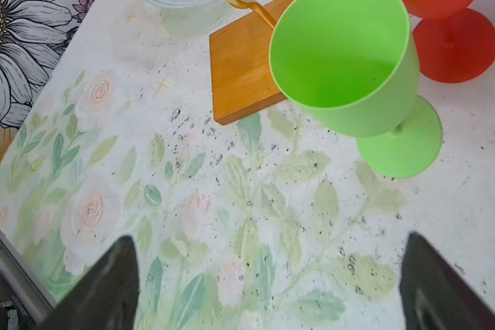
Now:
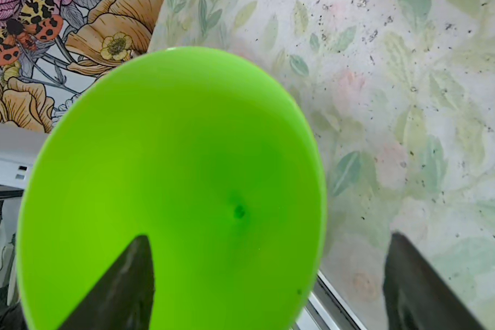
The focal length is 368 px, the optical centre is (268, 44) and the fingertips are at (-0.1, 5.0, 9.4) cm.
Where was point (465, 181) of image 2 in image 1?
[289, 281]
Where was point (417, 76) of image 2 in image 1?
[252, 192]
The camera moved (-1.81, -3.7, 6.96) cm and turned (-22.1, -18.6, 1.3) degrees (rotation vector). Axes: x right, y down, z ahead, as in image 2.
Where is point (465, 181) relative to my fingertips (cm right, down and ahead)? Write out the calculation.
In image 1: (289, 281)
Lens distortion: small, but non-square pixels can throw off triangulation
Depth by eye ≈ 28.2 cm
Right of the camera ≈ 15.2 cm
Down from the camera ≈ 9.8 cm
From the fingertips = (right, down, depth) - fingertips = (15.2, 9.8, 28.2) - (-0.1, 5.0, 9.4) = (15.3, 4.8, 18.8) cm
Would the fingertips close on that exact spot? no
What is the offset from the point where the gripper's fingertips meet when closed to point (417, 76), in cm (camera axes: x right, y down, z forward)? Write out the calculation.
In image 1: (252, 192)
Lens distortion: small
Without the rotation = (252, 192) rotated by (22.1, 18.6, -1.3) degrees = (374, 43)
Parallax in x = 374 - 417 = -43 px
Pixels from centre = 374 - 268 = 106 px
Depth = (focal length · move right - pixels from centre · move ahead) / parallax = (368 · (-1.81) - 106 · 6.96) / (-43) = (-666.08 - 737.76) / (-43) = -1403.84 / (-43) = 32.6 cm
Right of the camera = (x - centre x) · depth / focal length = (417 - 268) · 32.6 / 368 = 13.2 cm
Down from the camera = (y - centre y) · depth / focal length = (76 - 44) · 32.6 / 368 = 2.8 cm
From the fingertips = (right, down, depth) - fingertips = (13.2, 2.8, 32.6) - (-0.1, 5.0, 9.4) = (13.3, -2.2, 23.2) cm
Would the fingertips close on that exact spot? no
